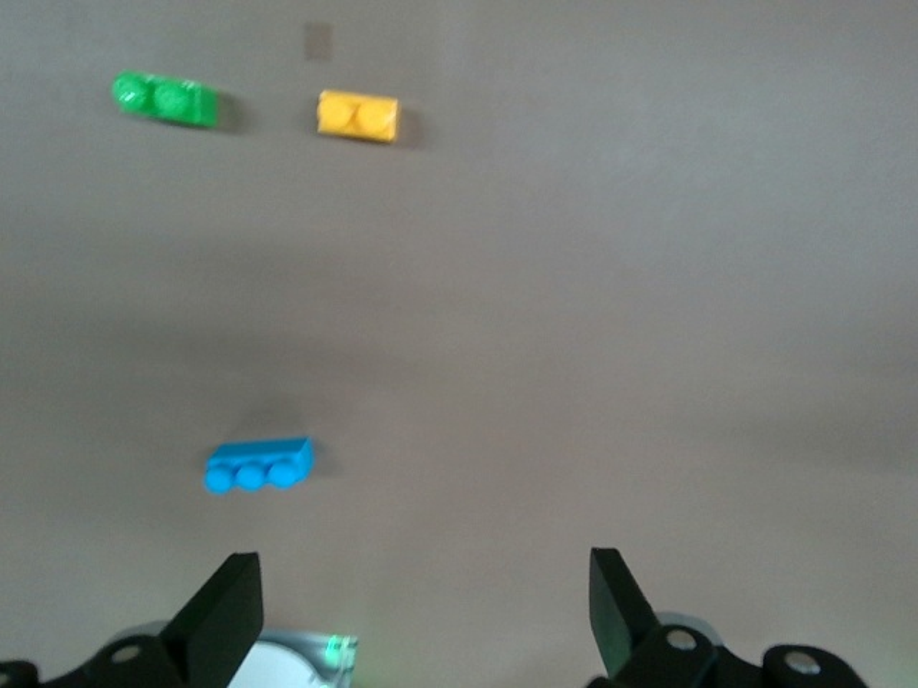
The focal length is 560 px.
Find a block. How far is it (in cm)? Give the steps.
Pixel: (355, 115)
Endpoints: (317, 111), (398, 121)
Size in pixels = sqrt((398 - 317)^2 + (121 - 111)^2) = 82 px
Real size: about 6.7 cm
Depth = focal length * real size / size in pixels = 560 * 6.7 / 82 = 45.8 cm
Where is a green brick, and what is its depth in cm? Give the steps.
Pixel: (182, 101)
Endpoints: (161, 119), (169, 77)
Size in pixels = sqrt((169 - 161)^2 + (119 - 77)^2) = 43 px
Real size: about 3.4 cm
Depth = focal length * real size / size in pixels = 560 * 3.4 / 43 = 44.3 cm
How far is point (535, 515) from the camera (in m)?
0.633
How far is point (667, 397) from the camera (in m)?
0.594
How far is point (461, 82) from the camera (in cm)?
49.7
